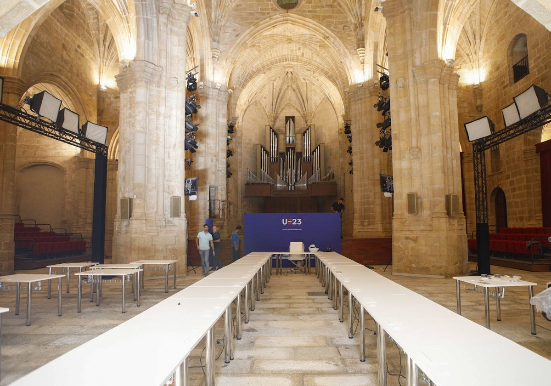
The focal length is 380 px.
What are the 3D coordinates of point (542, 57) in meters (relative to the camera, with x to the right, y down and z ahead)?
(8.49, -4.31, 11.93)

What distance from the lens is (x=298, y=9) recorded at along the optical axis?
16.3 metres

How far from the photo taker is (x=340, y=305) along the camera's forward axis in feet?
15.7

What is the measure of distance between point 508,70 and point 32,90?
1909 cm

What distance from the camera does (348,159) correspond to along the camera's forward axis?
2064 centimetres

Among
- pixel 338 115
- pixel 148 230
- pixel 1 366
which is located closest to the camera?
pixel 1 366

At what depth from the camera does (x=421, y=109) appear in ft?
30.0

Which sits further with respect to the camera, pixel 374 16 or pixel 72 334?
pixel 374 16

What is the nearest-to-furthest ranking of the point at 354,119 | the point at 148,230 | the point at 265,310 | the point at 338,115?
the point at 265,310, the point at 148,230, the point at 354,119, the point at 338,115

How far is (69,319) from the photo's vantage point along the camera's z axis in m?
4.95

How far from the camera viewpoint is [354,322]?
4840 millimetres

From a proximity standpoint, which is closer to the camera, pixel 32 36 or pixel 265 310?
pixel 265 310

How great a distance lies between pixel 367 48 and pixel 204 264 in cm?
1138

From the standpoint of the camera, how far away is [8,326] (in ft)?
15.3

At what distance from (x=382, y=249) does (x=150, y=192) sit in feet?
24.4

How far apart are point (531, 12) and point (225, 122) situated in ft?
47.7

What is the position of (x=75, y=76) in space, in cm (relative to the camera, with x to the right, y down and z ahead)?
(-772, -448, 1449)

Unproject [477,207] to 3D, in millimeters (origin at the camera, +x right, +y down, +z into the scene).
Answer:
(4795, 344, 8914)

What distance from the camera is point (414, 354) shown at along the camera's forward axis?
1.80 meters

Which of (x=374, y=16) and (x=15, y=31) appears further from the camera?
(x=374, y=16)

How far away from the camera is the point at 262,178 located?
78.0ft

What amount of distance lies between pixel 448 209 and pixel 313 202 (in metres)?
15.6

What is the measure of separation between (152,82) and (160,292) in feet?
16.8
